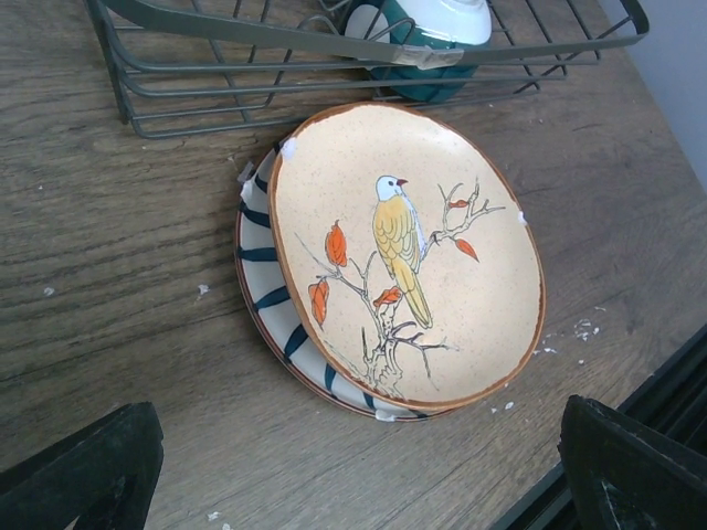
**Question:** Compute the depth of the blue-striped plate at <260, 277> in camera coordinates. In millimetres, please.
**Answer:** 226

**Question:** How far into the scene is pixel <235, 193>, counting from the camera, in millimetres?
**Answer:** 258

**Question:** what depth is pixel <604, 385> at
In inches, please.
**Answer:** 14.1

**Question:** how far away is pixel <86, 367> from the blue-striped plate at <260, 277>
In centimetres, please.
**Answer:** 8.8

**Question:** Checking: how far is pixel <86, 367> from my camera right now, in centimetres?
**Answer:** 19.5

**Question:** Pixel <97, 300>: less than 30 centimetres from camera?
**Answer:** yes

